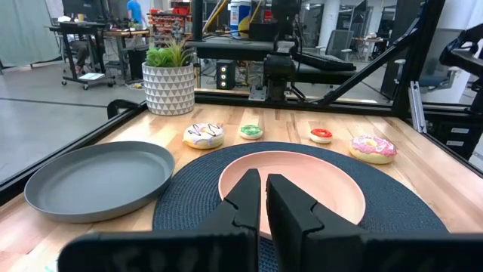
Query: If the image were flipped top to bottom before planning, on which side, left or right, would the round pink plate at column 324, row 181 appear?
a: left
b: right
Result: b
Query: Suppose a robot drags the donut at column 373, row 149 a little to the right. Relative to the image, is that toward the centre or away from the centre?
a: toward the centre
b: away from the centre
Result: b
